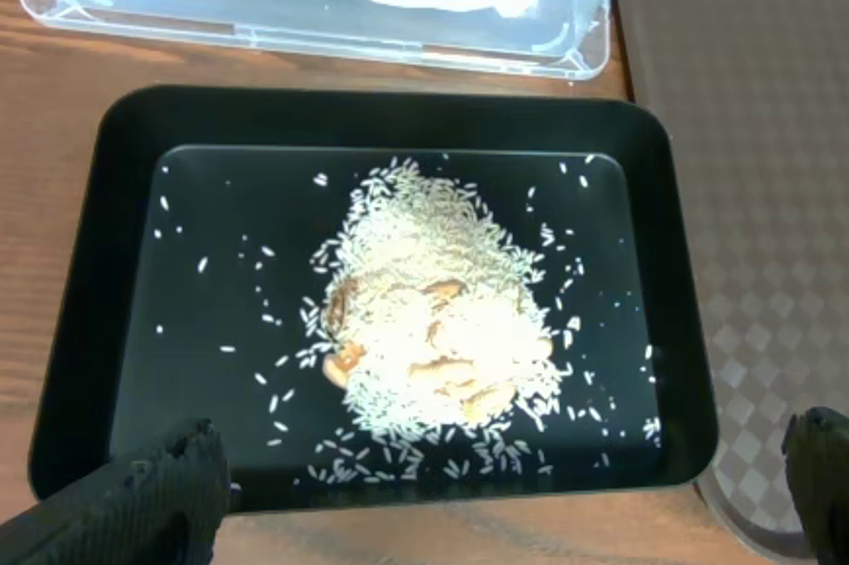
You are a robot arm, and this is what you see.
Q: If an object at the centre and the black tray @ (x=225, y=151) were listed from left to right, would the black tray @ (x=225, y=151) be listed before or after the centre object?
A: before
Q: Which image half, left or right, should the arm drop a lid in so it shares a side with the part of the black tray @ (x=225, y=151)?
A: left
